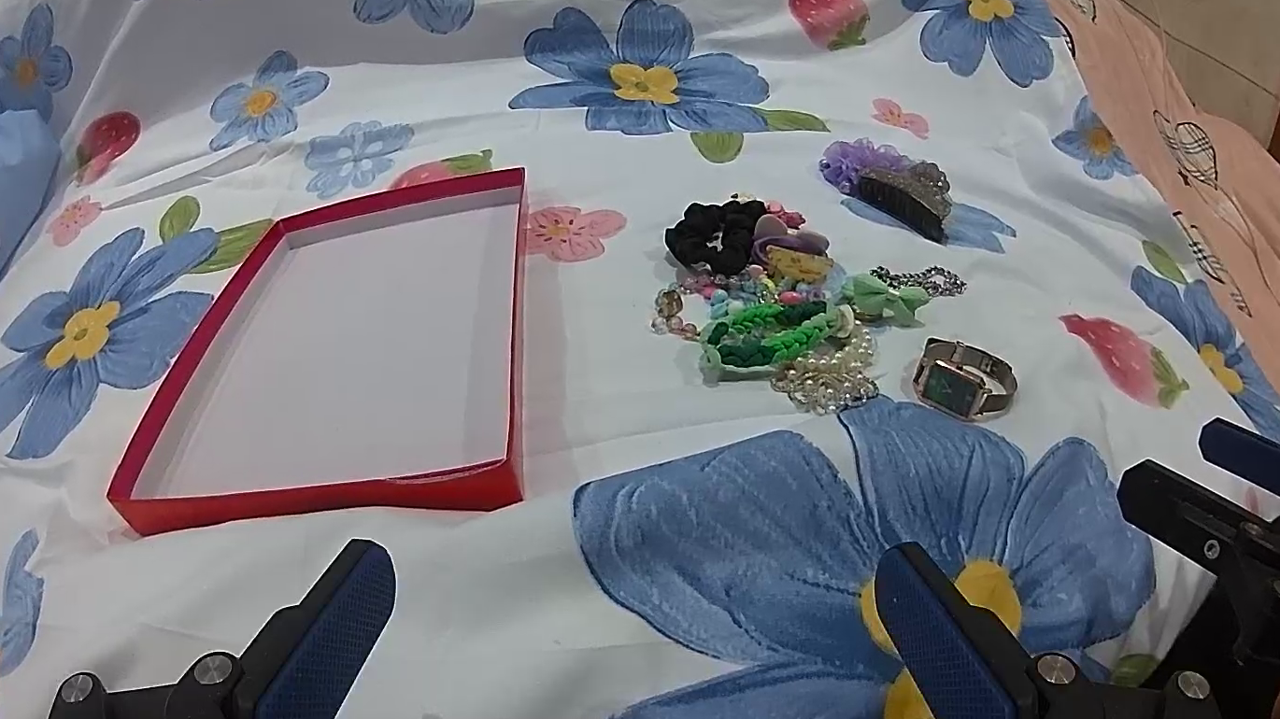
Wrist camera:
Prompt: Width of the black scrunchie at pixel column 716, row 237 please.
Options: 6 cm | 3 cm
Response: 6 cm

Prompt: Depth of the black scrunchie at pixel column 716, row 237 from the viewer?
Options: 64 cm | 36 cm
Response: 36 cm

